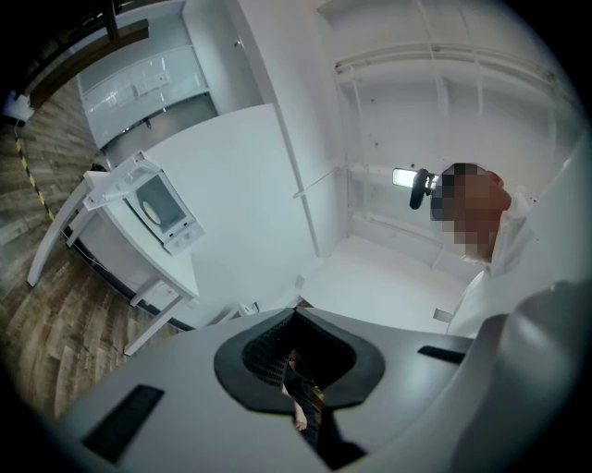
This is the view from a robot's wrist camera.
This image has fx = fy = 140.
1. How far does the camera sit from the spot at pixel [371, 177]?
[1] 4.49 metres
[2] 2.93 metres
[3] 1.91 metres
[3] 1.91 metres
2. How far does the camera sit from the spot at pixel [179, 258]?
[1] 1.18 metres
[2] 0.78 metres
[2] 0.78 metres
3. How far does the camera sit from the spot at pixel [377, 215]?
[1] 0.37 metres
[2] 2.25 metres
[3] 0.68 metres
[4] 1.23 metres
[2] 2.25 metres
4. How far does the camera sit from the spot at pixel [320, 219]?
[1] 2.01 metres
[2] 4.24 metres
[1] 2.01 metres
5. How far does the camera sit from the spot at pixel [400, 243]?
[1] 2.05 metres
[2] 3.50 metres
[1] 2.05 metres
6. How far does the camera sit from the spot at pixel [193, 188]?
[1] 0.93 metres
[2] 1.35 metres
[1] 0.93 metres
